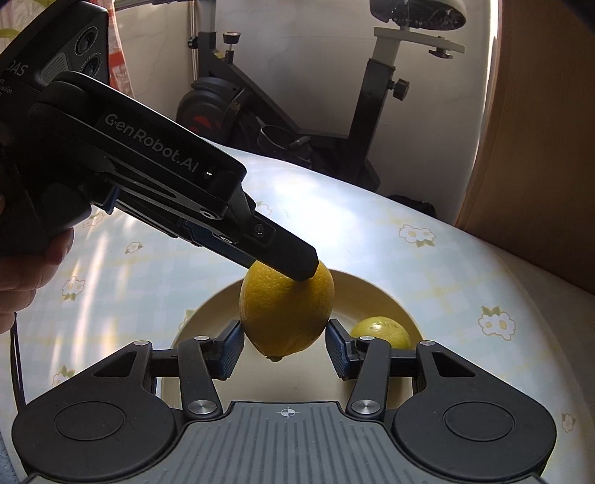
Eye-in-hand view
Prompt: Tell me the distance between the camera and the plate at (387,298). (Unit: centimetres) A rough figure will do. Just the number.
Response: 21

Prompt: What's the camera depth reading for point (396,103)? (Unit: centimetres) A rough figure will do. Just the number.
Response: 77

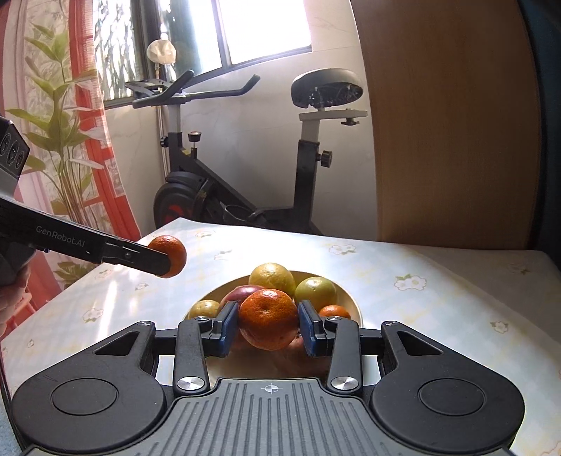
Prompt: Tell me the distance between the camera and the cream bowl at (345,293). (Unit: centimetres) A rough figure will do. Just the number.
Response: 28

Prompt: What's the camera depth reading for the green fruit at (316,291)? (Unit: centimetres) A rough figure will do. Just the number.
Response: 27

